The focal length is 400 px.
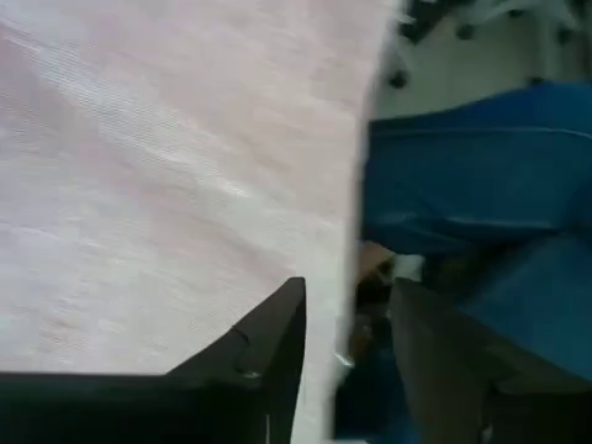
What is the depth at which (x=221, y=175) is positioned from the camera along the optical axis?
240mm

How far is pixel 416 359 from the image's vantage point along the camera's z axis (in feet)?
0.274

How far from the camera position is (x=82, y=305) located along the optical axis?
194 mm

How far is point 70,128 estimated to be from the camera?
0.211 meters

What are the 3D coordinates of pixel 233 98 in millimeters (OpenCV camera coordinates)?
(-40, -79, 257)

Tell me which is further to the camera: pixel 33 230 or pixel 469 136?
pixel 469 136

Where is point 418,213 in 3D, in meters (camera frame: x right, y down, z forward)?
(0.162, -0.010, 0.526)

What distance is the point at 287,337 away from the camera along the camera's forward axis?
7.4 cm

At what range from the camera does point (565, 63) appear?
1.851m

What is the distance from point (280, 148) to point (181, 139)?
0.063 meters

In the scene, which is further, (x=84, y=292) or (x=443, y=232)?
(x=443, y=232)

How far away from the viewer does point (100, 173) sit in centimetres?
21.1

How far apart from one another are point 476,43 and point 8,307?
6.091 ft

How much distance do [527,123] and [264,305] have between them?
20.91 inches

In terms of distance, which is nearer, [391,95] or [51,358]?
[51,358]

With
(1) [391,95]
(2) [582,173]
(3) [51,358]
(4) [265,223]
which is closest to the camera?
(3) [51,358]

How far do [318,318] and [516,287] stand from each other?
30.3 cm

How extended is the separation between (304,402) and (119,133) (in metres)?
0.185

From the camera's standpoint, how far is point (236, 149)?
24.8cm

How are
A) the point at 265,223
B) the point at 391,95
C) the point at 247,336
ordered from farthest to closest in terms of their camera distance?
the point at 391,95
the point at 265,223
the point at 247,336

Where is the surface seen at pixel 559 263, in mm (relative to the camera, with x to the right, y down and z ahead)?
(309, 49, 462)

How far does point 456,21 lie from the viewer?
63.31 inches
